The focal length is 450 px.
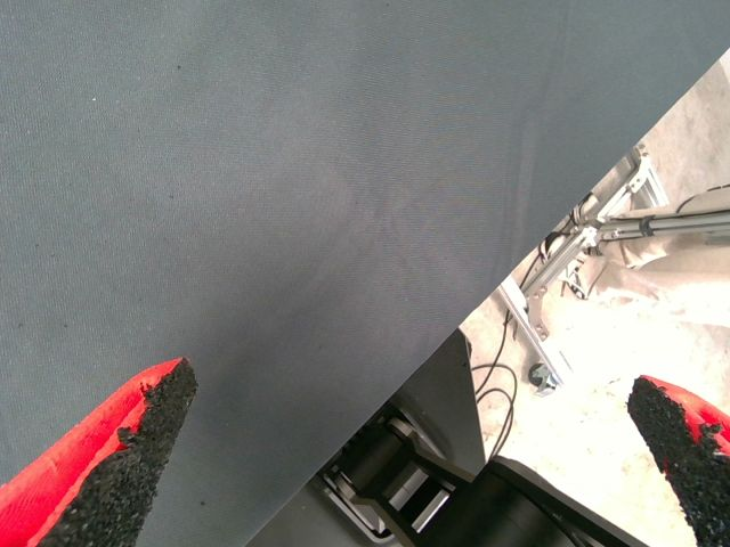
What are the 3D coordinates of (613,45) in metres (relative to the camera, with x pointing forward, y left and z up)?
(0.269, -0.148, 0.143)

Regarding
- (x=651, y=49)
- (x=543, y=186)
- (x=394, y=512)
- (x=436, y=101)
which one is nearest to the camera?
(x=436, y=101)

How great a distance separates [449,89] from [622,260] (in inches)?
44.81

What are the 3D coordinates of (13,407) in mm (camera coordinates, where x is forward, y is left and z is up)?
(153, 125, -45)

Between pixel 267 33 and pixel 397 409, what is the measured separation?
2.416ft

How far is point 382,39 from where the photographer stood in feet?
0.678

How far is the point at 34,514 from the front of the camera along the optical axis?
0.197ft

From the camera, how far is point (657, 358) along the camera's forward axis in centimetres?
150.5

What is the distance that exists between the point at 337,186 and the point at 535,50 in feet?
0.473

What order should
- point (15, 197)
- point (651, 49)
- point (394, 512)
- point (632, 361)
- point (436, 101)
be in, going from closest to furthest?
1. point (15, 197)
2. point (436, 101)
3. point (651, 49)
4. point (394, 512)
5. point (632, 361)

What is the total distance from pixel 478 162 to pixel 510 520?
0.357 m

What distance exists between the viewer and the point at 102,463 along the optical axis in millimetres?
66

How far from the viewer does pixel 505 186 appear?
0.238 metres

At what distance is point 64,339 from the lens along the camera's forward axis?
0.158 metres

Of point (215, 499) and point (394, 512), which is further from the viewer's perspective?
point (394, 512)

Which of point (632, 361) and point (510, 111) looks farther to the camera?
point (632, 361)

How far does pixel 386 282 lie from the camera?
21.0 centimetres

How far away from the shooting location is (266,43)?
0.185 meters

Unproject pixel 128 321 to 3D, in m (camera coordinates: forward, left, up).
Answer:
(0.166, 0.092, -0.017)

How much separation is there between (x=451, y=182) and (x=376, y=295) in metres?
0.069

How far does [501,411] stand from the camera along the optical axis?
1235mm

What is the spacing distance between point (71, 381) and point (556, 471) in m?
1.448
